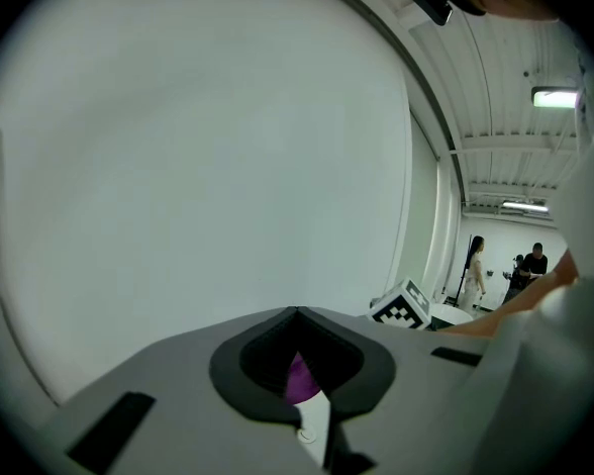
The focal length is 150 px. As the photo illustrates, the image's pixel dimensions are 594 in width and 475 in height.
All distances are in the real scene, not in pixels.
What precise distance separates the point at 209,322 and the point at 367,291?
584 mm

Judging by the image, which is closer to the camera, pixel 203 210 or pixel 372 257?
pixel 203 210

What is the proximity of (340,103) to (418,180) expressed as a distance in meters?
1.365

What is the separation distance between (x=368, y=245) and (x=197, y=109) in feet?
2.101

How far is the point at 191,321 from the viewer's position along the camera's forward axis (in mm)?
269

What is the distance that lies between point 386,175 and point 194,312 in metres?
0.787

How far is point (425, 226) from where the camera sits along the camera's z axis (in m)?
1.496

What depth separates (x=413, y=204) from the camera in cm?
118.1

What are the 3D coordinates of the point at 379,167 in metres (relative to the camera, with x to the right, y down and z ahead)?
(0.328, -0.278, 0.530)

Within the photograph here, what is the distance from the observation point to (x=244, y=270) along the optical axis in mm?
319

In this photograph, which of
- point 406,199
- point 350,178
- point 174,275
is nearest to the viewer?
point 174,275

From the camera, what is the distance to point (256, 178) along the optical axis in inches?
11.93

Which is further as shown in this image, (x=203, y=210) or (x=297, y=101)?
(x=297, y=101)

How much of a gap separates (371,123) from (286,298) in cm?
69.7

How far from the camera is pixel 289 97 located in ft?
1.006

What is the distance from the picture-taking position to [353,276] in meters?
0.523

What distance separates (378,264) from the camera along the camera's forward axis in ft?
2.011

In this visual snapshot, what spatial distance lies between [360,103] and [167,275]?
2.593 ft

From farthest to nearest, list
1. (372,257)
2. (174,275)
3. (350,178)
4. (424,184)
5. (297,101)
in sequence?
(424,184) > (372,257) > (350,178) > (297,101) > (174,275)

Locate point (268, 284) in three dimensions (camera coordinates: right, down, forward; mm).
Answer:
(-69, 113, 352)

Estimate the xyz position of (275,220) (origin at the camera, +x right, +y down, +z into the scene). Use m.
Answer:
(-0.049, -0.038, 0.340)

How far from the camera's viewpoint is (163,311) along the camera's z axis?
237 millimetres

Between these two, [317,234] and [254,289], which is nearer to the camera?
[254,289]
